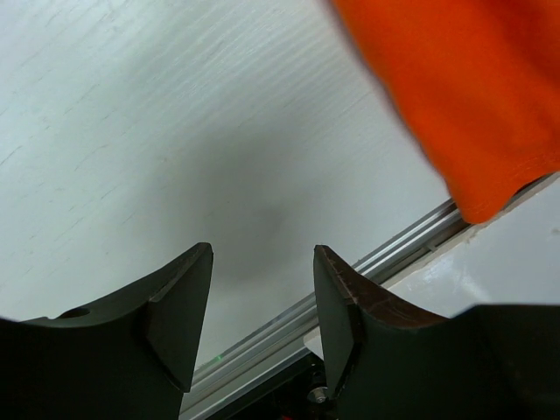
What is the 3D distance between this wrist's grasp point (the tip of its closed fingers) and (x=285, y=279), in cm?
7.9

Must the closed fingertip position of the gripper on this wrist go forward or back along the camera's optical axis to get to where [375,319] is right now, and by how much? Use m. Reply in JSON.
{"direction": "back", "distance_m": 0.082}

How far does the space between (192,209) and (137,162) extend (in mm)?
37

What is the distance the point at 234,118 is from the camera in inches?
6.40

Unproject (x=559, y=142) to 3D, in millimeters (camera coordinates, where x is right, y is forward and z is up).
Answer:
(171, 203, 43)

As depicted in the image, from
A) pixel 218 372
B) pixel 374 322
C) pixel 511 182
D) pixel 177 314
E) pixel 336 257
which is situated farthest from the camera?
pixel 218 372

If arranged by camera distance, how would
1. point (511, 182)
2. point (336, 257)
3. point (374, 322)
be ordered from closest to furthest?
1. point (374, 322)
2. point (336, 257)
3. point (511, 182)

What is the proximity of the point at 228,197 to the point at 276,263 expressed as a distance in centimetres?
5.6

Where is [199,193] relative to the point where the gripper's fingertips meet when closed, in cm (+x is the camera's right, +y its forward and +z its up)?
(-3.3, 3.0, 2.7)

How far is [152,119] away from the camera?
15.5 cm

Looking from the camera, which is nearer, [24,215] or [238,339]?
[24,215]

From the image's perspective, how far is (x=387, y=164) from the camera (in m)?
0.19

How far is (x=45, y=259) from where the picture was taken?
0.592ft

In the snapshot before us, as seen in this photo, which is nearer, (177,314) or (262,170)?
(177,314)

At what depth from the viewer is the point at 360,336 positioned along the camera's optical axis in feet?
0.22

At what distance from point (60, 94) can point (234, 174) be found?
0.272 feet

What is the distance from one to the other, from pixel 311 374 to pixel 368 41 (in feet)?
0.78

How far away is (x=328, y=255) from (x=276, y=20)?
101mm

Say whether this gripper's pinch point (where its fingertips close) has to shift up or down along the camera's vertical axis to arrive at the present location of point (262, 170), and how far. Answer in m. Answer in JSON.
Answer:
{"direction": "up", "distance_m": 0.039}

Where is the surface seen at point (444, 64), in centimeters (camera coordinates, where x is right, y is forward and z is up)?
(8.3, 16.6, 7.3)

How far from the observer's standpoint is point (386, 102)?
174mm

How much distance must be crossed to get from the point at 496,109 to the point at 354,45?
0.305ft

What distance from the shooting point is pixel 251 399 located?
0.912ft

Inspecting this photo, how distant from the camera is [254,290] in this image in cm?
22.2

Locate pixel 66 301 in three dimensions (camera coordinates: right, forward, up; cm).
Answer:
(-11.9, 19.7, -5.1)

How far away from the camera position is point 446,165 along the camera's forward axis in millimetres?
198

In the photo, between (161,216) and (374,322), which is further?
(161,216)
